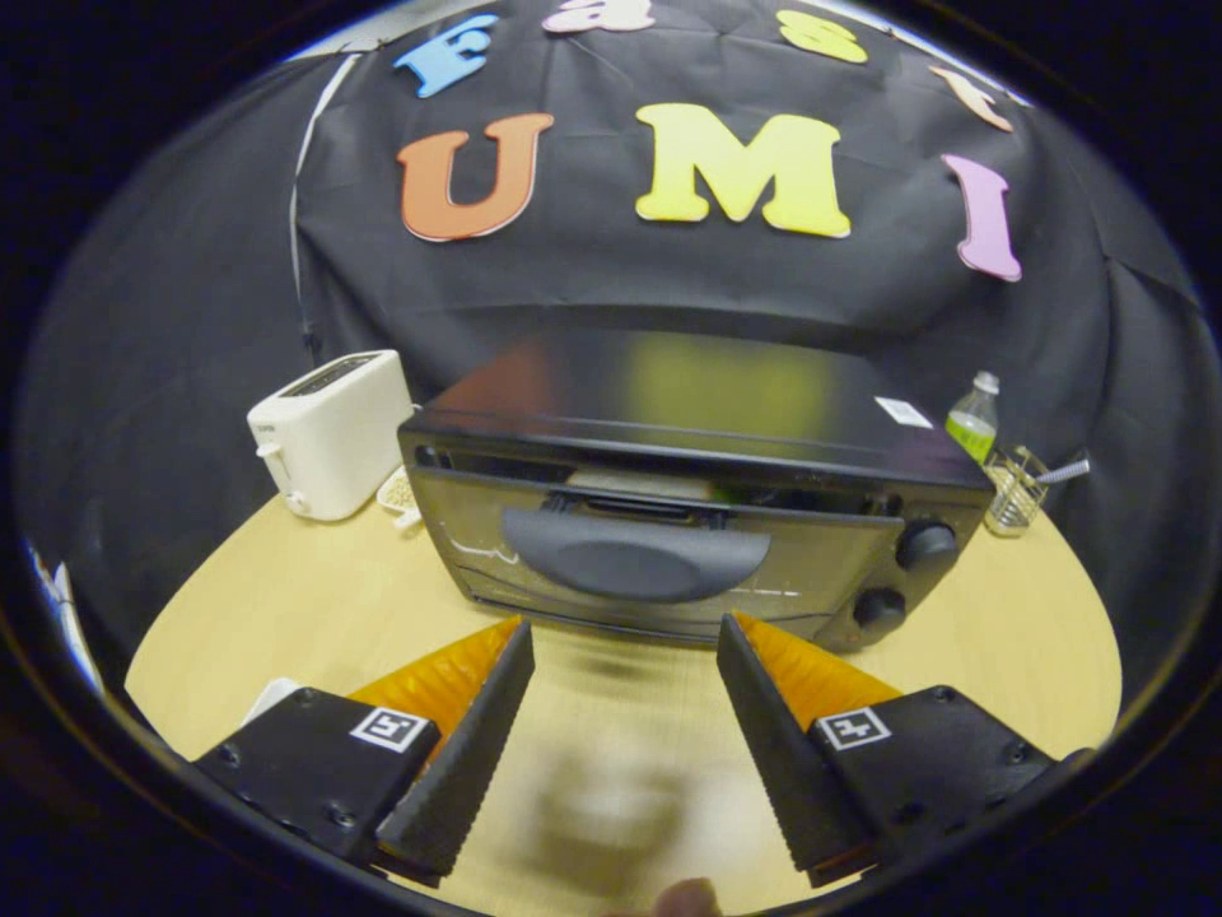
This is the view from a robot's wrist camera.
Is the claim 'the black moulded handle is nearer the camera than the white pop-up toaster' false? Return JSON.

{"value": "no"}

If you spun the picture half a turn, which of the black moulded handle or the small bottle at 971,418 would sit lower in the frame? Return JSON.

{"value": "the small bottle"}

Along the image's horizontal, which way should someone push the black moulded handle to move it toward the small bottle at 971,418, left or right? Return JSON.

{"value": "right"}

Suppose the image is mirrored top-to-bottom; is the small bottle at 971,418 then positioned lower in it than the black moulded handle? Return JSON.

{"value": "yes"}

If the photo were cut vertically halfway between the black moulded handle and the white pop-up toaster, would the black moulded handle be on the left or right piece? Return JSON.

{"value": "right"}

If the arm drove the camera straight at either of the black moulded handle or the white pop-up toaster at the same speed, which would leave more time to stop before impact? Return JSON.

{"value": "the white pop-up toaster"}

